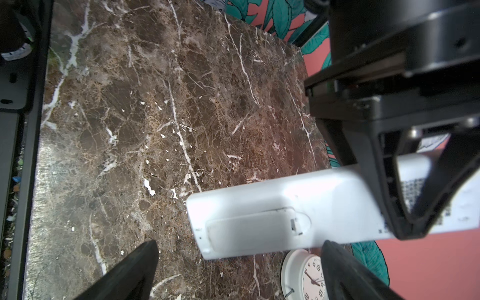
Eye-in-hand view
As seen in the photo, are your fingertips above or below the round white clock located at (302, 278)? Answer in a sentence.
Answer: The fingertips appear above the round white clock located at (302, 278) in the photo.
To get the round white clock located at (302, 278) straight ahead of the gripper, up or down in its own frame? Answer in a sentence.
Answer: In the gripper's frame, pointing straight at the round white clock located at (302, 278) requires the gripper to move down.
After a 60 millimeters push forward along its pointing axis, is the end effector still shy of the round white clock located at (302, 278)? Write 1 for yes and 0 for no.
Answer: 1
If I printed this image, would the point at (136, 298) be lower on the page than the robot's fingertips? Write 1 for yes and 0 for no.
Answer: 1.
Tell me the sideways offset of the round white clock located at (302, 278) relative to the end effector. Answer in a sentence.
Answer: The left/right displacement of the round white clock located at (302, 278) relative to the tool tip is 0.134 meters right.
